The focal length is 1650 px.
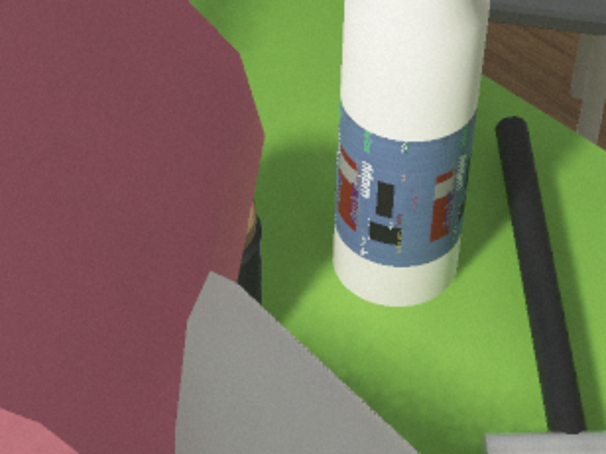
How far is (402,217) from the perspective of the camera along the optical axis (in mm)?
1070

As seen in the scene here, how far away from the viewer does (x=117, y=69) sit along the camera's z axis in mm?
295

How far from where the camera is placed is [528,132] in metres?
1.23

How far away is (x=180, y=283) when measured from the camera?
283mm

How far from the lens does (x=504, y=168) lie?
3.956ft

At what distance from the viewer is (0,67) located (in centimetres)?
28.3

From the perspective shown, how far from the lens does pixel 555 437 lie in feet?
3.36

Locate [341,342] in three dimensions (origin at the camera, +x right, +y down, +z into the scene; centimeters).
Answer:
(2.6, 7.8, 111.0)

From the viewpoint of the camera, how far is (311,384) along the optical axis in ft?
0.96

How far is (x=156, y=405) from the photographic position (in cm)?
26.5

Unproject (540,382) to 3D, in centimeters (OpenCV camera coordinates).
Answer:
(15.4, 10.1, 107.1)
